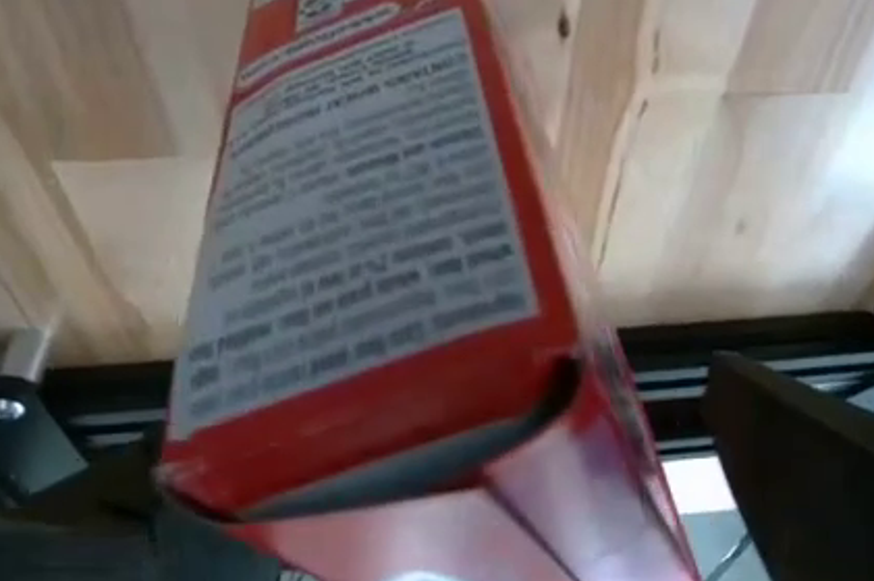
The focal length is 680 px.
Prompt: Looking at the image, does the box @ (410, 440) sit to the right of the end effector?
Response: No.

